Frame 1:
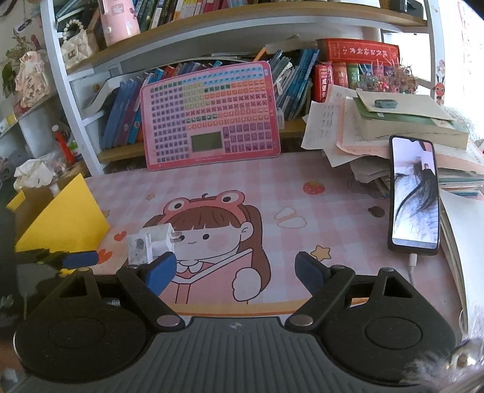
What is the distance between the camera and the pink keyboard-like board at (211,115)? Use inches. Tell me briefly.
Depth: 18.3 inches.

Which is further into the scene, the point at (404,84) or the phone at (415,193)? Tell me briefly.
Farther: the point at (404,84)

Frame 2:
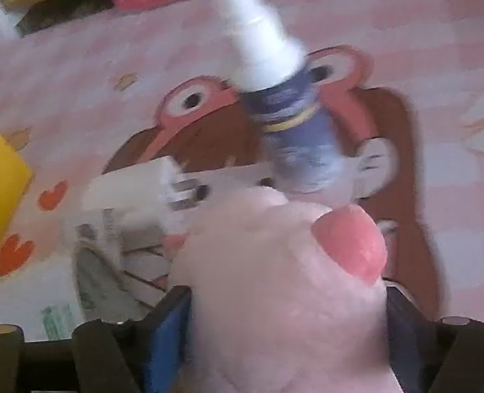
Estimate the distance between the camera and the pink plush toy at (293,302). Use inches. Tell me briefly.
Somewhere near 4.4 inches.

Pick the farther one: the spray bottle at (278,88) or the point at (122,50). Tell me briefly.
The point at (122,50) is further away.

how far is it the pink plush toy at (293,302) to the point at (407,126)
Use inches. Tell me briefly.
My estimate is 6.7 inches.

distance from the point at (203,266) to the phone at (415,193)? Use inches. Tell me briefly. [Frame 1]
Close to 11.3 inches.

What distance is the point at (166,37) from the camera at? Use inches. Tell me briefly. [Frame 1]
Maybe 16.2 inches.

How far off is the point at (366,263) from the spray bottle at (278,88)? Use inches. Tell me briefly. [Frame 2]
About 4.3 inches apart.

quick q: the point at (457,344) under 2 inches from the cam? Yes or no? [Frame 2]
No

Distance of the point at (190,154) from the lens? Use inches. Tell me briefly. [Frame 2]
11.9 inches, roughly.

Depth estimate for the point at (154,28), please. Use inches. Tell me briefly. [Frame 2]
The depth is 16.8 inches.

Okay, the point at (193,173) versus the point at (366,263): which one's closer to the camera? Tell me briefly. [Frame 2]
The point at (366,263) is closer.

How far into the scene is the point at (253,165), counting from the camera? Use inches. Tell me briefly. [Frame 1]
The camera is 18.0 inches from the point at (253,165).

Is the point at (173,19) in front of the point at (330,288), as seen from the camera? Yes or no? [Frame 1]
No

